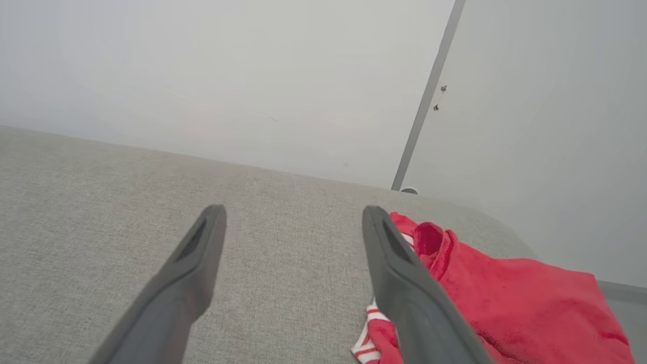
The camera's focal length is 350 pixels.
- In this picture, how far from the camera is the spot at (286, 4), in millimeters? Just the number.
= 536
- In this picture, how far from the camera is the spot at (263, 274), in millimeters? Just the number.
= 292
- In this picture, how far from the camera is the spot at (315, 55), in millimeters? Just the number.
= 579
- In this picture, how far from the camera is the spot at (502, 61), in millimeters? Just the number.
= 628
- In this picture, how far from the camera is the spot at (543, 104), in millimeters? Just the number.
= 668
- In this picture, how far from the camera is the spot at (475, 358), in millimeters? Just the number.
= 69
